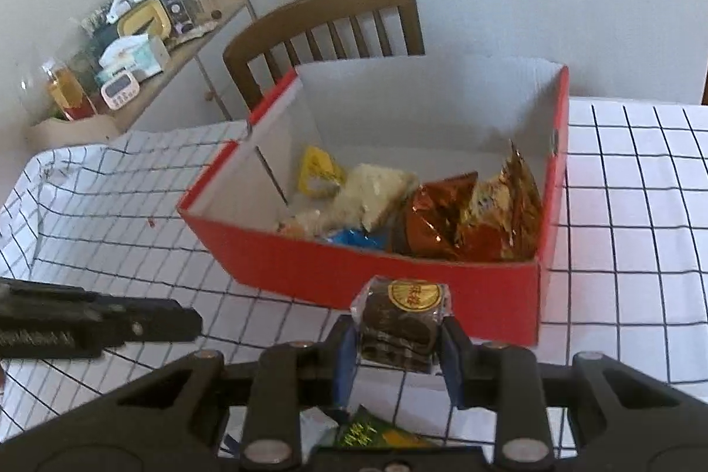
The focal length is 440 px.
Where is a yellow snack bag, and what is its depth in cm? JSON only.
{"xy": [321, 175], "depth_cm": 41.7}
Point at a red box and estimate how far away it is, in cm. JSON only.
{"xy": [429, 116], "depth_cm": 42.6}
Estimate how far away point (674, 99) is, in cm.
107.4
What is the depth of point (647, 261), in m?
0.310
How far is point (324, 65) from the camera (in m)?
0.419
